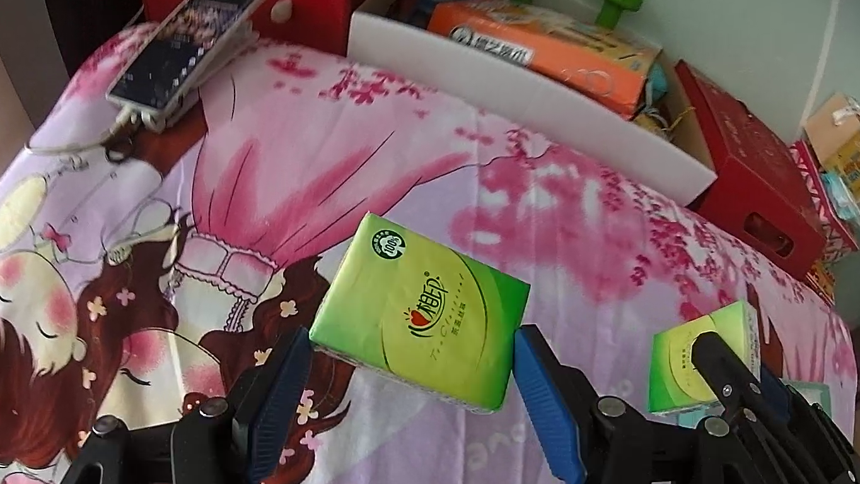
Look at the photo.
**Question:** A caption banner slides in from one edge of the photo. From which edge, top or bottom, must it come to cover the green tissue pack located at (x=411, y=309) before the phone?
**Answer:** Bottom

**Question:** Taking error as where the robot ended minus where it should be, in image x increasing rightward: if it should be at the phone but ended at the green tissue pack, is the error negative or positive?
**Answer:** Positive

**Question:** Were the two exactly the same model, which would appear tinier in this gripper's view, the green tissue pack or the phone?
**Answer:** The phone

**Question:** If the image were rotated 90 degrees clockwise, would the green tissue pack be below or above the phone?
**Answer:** Below

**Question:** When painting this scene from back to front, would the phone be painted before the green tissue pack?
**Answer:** Yes

